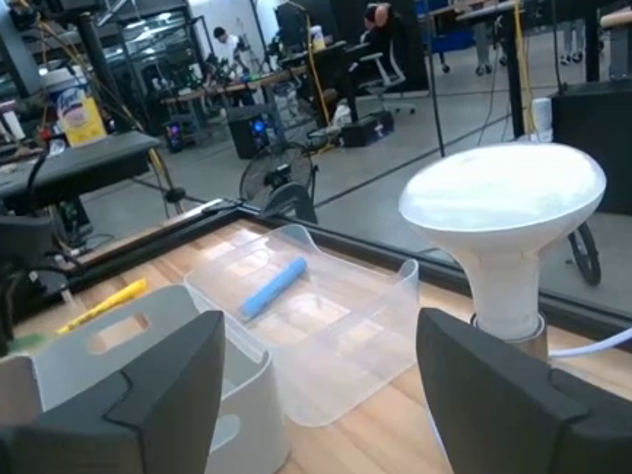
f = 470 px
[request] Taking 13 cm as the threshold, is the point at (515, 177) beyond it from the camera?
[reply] yes
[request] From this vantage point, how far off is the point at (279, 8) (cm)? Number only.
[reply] 406
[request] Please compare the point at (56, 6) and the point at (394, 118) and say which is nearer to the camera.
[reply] point at (56, 6)
